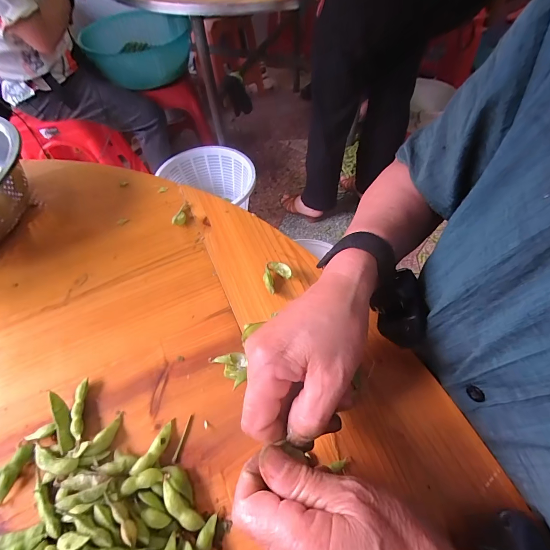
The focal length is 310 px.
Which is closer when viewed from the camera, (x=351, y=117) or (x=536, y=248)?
(x=536, y=248)

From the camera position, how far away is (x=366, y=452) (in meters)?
0.238

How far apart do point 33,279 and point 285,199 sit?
1168 mm

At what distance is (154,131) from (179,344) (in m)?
1.104

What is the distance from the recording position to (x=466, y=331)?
21.8 cm

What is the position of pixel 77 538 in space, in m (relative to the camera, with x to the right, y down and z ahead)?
(-0.126, 0.168, 0.195)

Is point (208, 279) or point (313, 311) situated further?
point (208, 279)

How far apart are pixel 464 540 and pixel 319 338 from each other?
0.557 ft

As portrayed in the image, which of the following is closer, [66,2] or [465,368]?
[465,368]

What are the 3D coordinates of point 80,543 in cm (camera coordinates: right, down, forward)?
(-12.2, 16.8, 19.2)

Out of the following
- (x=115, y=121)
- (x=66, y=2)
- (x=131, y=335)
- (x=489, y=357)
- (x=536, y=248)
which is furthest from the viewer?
(x=115, y=121)

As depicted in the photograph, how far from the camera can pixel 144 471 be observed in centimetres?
22.6

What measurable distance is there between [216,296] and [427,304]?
198mm

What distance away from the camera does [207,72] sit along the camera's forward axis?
3.476 feet

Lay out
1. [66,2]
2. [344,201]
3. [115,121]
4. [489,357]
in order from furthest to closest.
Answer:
1. [344,201]
2. [115,121]
3. [66,2]
4. [489,357]

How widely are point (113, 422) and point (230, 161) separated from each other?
1225 mm

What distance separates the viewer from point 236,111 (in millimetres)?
1389

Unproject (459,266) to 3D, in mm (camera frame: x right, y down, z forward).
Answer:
(135, -6, 224)

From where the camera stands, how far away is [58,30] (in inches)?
37.05

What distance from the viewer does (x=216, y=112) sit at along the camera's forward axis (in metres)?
1.316

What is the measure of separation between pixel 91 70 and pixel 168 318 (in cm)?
116.9

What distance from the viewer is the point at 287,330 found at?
19.7 cm

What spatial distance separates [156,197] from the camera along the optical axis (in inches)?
15.95
